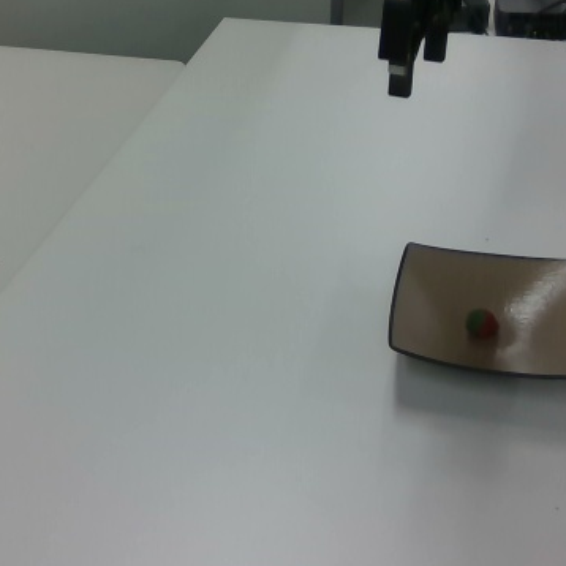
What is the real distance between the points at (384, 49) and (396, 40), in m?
0.026
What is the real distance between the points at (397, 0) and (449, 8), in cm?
10.1
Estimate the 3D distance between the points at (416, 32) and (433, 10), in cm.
2.6
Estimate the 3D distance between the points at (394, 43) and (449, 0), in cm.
8.0
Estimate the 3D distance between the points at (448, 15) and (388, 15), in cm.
10.8
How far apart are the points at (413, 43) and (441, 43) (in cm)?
9.8
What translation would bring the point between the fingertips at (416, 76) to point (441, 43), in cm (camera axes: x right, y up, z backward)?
2.9, 3.7, -1.3
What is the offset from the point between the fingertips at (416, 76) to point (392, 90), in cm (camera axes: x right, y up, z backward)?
-3.3, -2.2, 3.9
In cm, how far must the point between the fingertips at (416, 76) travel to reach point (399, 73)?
6.2
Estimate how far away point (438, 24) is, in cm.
98.1
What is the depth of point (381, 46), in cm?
89.9
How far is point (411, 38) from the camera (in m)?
0.908
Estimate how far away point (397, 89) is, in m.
0.932
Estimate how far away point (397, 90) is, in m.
0.933
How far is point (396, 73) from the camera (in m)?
0.924
